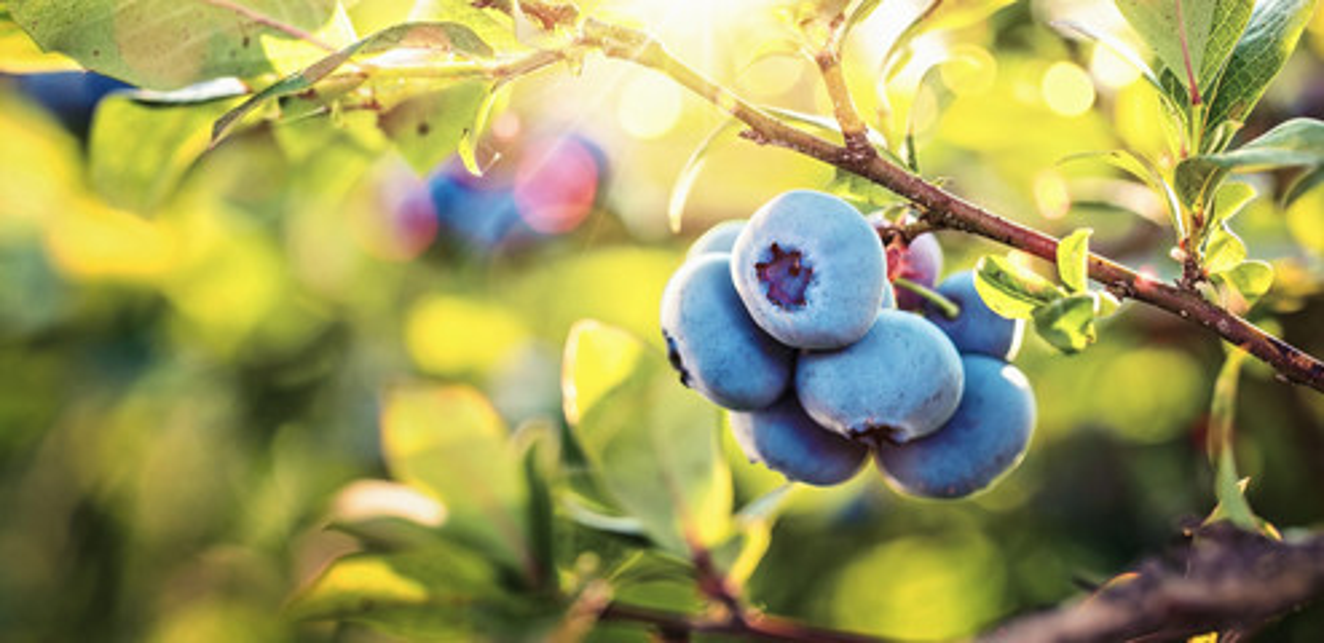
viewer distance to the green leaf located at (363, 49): 152 millimetres
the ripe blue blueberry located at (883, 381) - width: 15 millimetres
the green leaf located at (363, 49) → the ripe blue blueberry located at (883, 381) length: 54 millimetres
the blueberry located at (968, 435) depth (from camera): 172 millimetres
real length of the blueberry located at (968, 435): 16 millimetres
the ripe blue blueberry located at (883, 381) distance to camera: 160 millimetres
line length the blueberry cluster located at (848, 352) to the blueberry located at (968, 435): 17 millimetres
